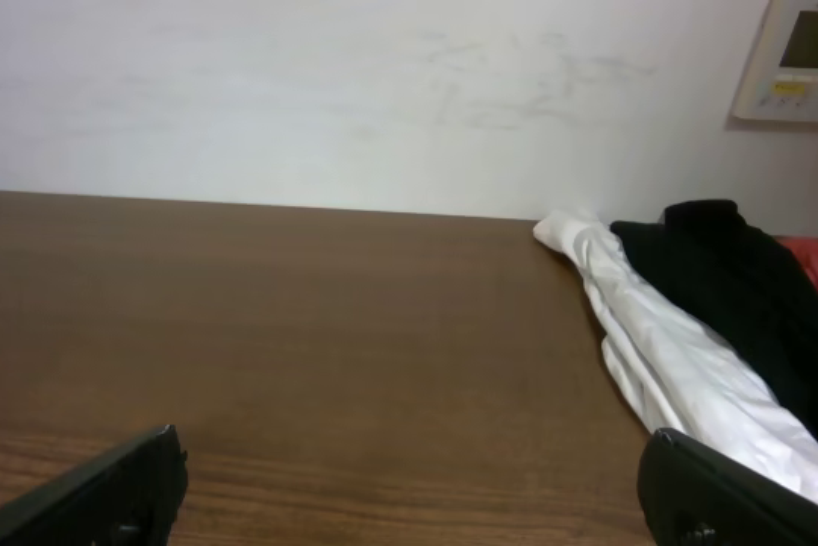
(1) If the gripper were to line up with the white cloth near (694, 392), would it shift left or right?
Solution: right
(2) How much reach is still needed along the approach axis to get level with the white cloth?
Solution: 7.2 inches
